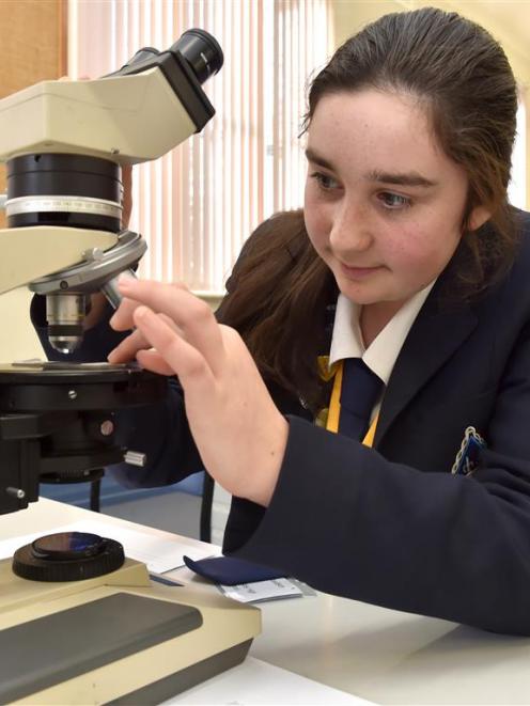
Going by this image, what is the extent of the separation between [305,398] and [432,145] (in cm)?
40

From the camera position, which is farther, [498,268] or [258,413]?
[498,268]

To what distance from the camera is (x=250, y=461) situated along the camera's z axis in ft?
1.72

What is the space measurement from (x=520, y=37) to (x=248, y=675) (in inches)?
196

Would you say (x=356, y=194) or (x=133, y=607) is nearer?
(x=133, y=607)

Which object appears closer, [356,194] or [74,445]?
[74,445]

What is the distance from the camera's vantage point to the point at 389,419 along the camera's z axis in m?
0.82

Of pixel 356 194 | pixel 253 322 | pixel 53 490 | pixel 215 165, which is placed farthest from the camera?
pixel 215 165

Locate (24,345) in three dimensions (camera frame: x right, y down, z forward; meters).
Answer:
(-0.28, -0.01, 0.83)

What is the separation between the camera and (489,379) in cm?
83

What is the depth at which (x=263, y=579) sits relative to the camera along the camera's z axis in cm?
80

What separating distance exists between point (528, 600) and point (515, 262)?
42 centimetres

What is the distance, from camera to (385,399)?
2.73 feet

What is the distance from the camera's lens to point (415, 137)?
2.33ft

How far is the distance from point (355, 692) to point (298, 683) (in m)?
0.04

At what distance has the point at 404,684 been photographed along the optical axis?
57 centimetres

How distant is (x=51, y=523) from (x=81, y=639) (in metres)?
0.53

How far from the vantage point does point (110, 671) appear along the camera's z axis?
1.61 ft

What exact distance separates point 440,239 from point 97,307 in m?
0.38

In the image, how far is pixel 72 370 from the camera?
1.89 ft

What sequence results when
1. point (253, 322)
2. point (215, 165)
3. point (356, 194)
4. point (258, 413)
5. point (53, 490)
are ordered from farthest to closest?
1. point (215, 165)
2. point (53, 490)
3. point (253, 322)
4. point (356, 194)
5. point (258, 413)

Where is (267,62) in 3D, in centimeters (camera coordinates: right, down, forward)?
(1, -128, 313)

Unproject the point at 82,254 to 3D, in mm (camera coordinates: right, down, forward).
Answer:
(-151, -81, 588)
